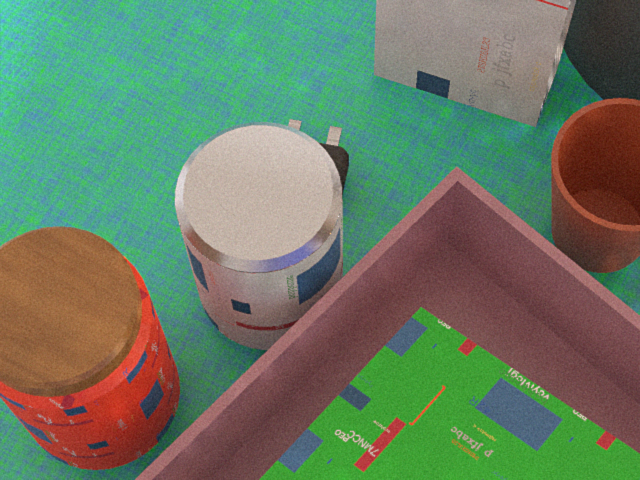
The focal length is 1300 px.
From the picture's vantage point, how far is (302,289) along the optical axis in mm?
593

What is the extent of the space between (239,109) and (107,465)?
210 millimetres

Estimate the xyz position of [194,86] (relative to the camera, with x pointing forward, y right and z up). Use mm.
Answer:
(723, -70, 85)

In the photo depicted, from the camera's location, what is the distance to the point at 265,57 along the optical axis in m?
0.730

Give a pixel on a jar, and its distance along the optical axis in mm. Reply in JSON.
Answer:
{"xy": [82, 349], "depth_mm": 526}

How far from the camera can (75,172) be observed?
703 millimetres

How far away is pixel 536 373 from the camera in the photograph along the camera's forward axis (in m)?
0.648

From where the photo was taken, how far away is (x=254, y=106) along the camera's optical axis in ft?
2.352

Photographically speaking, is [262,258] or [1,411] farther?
[1,411]

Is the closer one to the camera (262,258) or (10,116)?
(262,258)

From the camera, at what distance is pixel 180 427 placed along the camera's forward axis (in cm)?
64.4

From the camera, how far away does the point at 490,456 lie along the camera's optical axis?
557mm

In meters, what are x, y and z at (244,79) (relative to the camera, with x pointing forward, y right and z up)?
(0.724, -0.042, 0.089)

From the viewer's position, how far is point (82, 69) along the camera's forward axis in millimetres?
729

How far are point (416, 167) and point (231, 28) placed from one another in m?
0.135

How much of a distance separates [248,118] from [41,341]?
22.7cm

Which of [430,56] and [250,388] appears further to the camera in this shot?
[430,56]

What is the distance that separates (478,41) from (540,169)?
8.4 cm
